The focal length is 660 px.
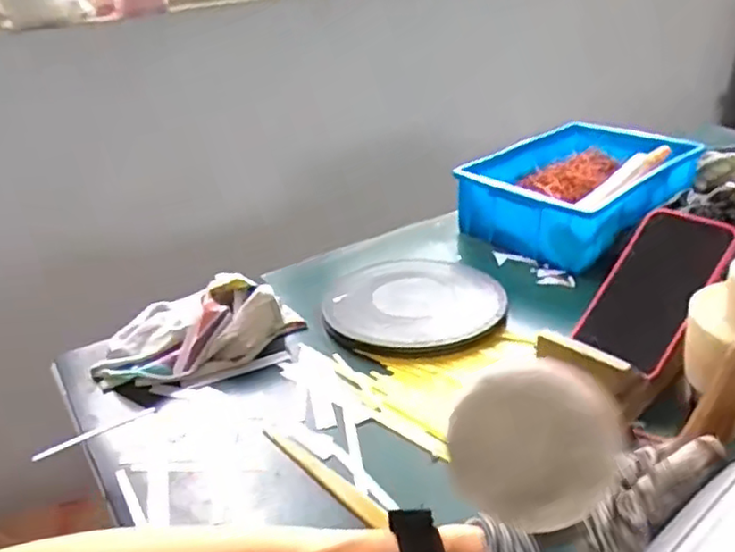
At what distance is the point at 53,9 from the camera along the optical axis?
32.58 inches

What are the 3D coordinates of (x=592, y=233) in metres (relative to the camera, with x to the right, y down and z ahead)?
(0.251, -0.046, 0.751)

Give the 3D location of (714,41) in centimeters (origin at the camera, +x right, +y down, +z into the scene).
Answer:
(85.3, -57.4, 171.1)

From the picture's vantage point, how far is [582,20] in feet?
5.267

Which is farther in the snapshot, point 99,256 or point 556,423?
point 99,256

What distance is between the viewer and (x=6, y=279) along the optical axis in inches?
52.96

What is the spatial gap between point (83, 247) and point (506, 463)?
131.9cm

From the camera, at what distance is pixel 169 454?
536mm

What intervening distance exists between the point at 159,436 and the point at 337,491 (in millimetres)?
173

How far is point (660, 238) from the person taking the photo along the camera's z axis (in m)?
0.645

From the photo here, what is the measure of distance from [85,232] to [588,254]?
0.990m

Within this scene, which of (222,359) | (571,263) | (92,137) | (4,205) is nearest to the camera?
(222,359)

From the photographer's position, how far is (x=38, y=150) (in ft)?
3.667

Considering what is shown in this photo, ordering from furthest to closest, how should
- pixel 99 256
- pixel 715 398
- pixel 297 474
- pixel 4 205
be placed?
pixel 99 256, pixel 4 205, pixel 297 474, pixel 715 398

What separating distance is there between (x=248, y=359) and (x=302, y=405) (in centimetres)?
9.0

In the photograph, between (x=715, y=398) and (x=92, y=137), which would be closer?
(x=715, y=398)

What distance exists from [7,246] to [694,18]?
164.6 cm

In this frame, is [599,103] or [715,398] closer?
[715,398]

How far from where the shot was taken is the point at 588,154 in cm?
90.6

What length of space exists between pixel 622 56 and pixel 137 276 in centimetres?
129.2

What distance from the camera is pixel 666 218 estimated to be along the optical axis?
0.631 m

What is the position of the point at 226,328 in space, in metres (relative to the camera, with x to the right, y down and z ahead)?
(-0.135, 0.051, 0.619)

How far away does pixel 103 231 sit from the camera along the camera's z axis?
131.1cm
